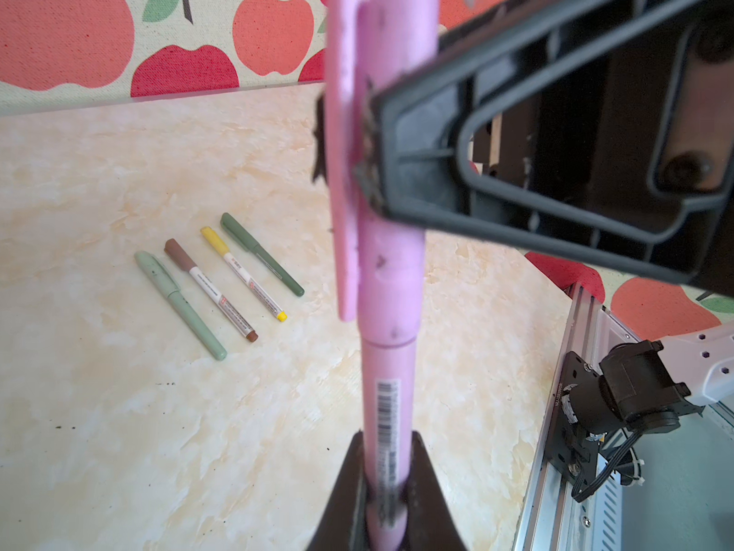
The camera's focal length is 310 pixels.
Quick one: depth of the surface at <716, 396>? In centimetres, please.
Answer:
30.3 cm
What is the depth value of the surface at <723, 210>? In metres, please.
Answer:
0.060 m
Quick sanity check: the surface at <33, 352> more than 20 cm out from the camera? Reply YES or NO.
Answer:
YES
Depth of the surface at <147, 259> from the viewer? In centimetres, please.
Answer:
33.0 cm
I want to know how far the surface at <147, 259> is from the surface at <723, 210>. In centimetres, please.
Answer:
40.3 cm
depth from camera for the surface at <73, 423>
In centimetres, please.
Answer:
25.2 cm
